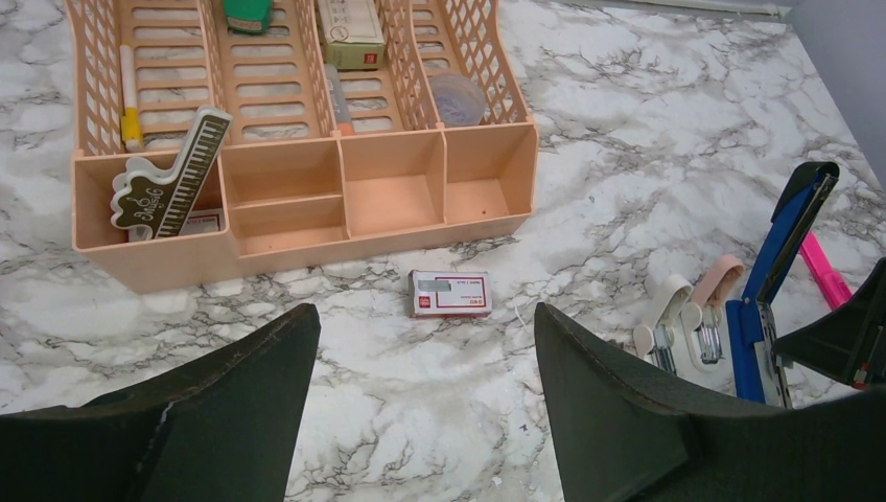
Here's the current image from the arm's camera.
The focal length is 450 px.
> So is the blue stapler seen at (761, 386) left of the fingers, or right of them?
Right.
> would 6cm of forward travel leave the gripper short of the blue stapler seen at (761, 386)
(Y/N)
Y.
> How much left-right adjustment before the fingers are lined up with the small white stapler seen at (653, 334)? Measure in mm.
Right: 195mm.
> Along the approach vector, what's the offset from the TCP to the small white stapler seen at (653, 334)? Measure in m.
Approximately 0.126m.
